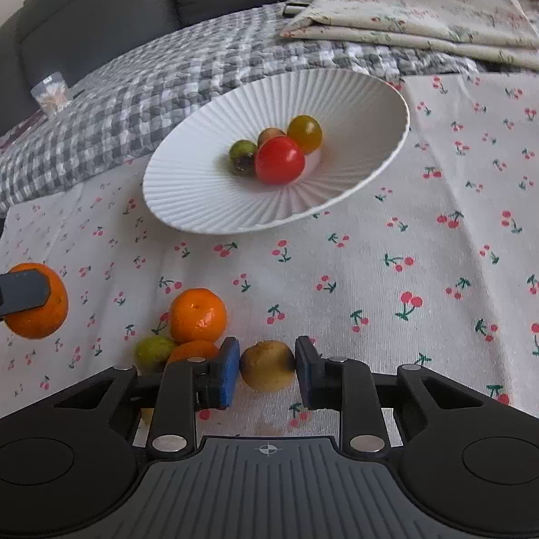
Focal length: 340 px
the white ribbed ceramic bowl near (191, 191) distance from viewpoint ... 25.7 cm
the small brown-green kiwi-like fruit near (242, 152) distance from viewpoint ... 26.1 cm
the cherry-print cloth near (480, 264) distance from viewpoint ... 16.8 cm
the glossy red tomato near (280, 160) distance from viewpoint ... 23.8 cm
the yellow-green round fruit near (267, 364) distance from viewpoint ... 12.4 cm
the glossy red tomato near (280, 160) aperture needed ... 3.7 cm
